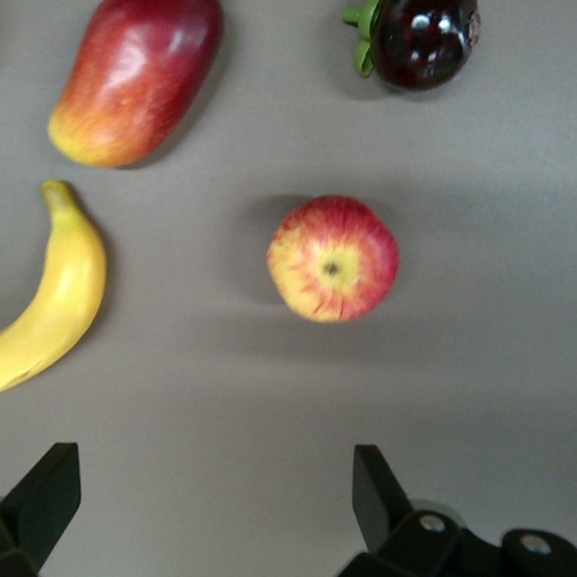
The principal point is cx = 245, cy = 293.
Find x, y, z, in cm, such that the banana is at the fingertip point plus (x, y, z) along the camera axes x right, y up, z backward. (-14.5, 2.0, -13.9)
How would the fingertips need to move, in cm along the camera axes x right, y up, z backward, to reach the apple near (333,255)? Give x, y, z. (5.9, 8.3, -9.3)
